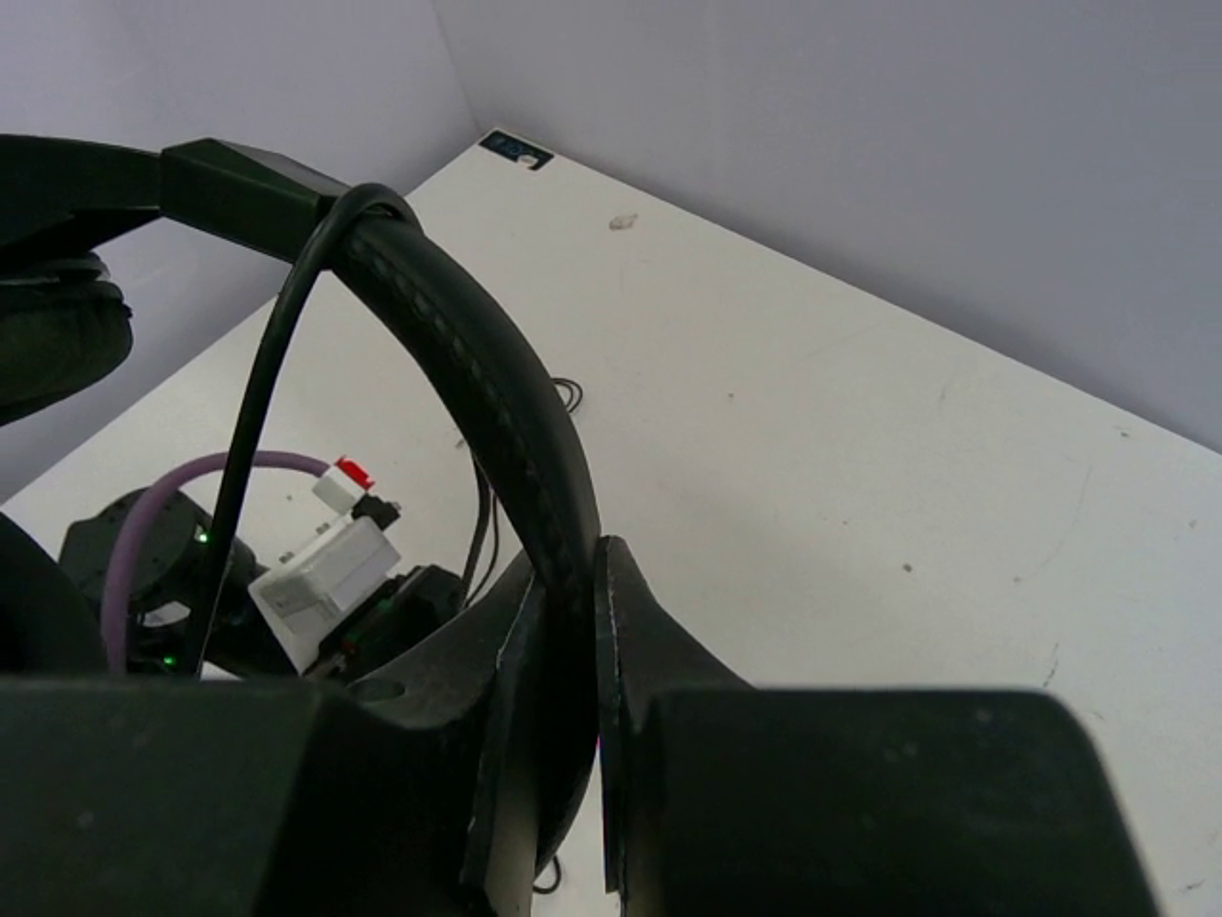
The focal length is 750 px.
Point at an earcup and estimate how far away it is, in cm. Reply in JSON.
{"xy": [65, 319], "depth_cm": 12.0}
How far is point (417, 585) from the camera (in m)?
0.351
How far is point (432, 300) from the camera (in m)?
0.103
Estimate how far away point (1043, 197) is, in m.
0.521
